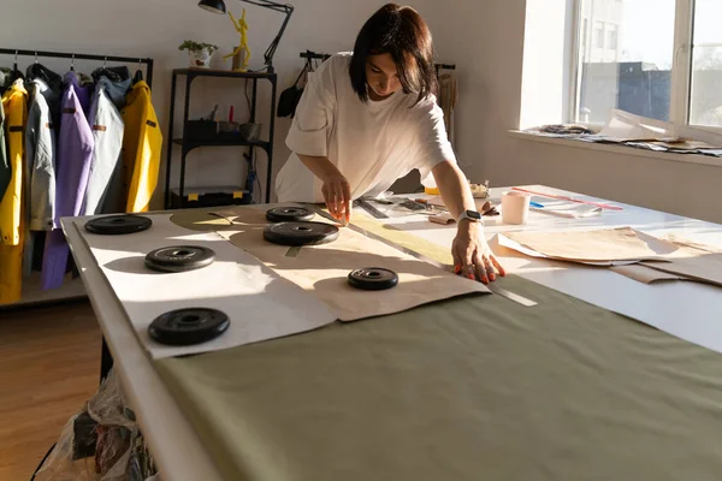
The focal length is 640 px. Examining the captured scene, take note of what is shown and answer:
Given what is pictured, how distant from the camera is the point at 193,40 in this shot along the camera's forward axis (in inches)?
129

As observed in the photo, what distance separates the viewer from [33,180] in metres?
2.67

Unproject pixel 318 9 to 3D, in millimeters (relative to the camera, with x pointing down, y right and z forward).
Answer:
(-1298, -239, 3582)

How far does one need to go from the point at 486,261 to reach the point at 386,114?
71cm

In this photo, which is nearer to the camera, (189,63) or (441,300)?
(441,300)

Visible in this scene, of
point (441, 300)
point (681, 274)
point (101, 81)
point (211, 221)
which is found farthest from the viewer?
point (101, 81)

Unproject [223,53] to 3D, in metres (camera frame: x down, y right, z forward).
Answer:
(-0.98, -0.72, 3.34)

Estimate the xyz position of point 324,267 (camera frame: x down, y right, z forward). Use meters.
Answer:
(0.05, -0.07, 1.22)

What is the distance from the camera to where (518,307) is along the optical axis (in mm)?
1059

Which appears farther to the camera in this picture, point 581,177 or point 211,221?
point 581,177

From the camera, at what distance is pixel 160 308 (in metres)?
0.98

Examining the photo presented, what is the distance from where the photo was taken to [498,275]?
1240 mm

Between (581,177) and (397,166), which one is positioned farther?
(581,177)

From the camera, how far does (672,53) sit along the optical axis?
3.02m

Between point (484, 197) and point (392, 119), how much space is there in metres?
0.36

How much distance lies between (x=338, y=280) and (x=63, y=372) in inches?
71.7

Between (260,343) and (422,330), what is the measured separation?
0.78ft

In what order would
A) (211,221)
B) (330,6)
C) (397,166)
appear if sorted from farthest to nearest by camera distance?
(330,6) → (397,166) → (211,221)

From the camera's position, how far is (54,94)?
110 inches

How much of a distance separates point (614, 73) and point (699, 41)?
490 millimetres

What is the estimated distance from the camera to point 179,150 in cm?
335

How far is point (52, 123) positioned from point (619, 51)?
2.76m

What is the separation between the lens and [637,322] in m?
1.00
